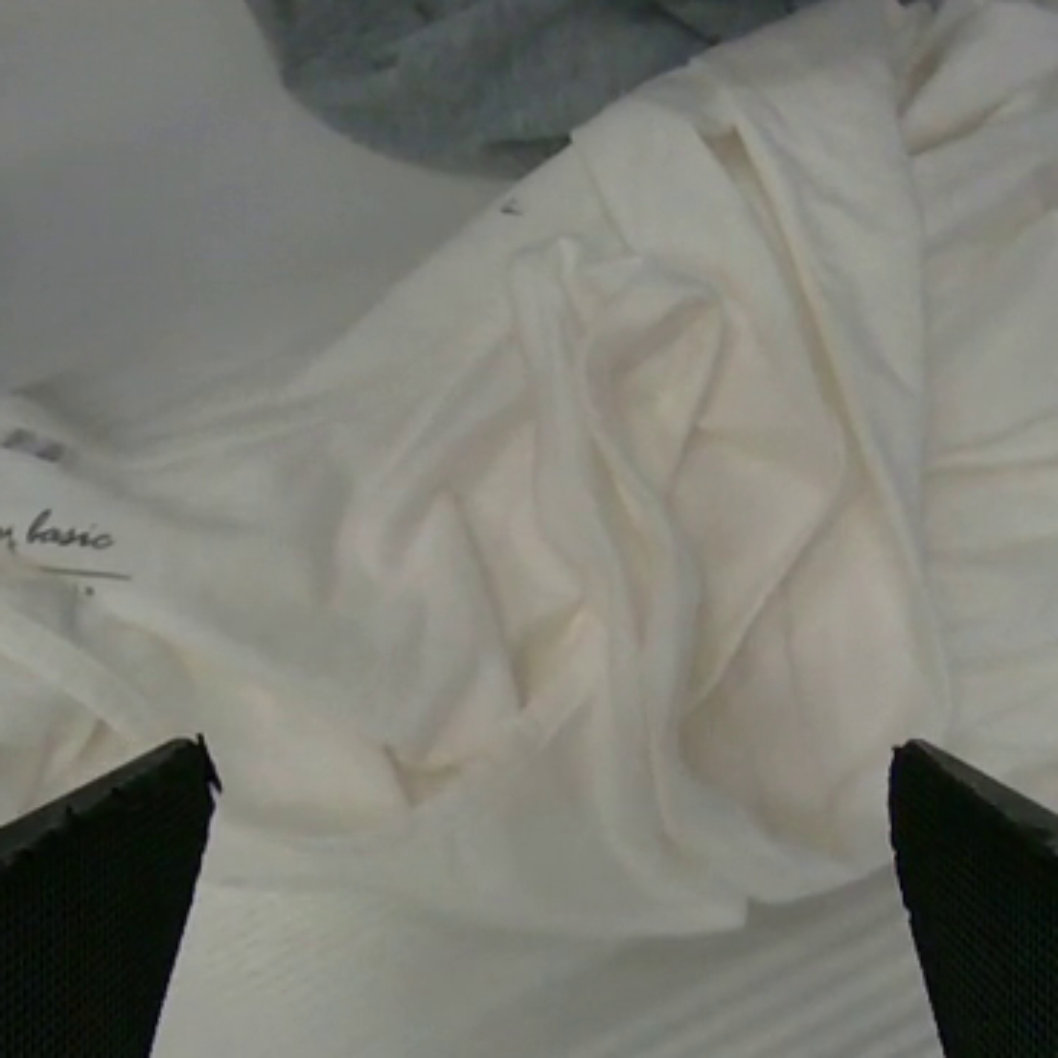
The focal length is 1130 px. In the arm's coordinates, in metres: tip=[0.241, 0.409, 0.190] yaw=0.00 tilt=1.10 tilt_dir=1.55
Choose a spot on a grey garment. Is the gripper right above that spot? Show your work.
Grey garment: at (449, 41)
Going straight down, the gripper lands at: (518, 816)
Offset right in the picture ≈ -0.025 m
Offset up in the picture ≈ 0.219 m
Picture right, in the arm's axes = (cos(yaw), sin(yaw)) = (cos(0.00), sin(0.00)) = (1.000, 0.000)
Picture up, in the arm's axes = (-sin(yaw), cos(yaw)) = (0.000, 1.000)
Move = offset right × picture right + offset up × picture up = -0.025 × (1.000, 0.000) + 0.219 × (0.000, 1.000) = (-0.025, 0.219) m
Target = tip + move = (0.241, 0.409) + (-0.025, 0.219) = (0.216, 0.628) m
Length of the move = √((-0.025)² + 0.219²) = 0.220 m
Lined up (within 0.02 m)? 0.220 ≥ 0.02, so no
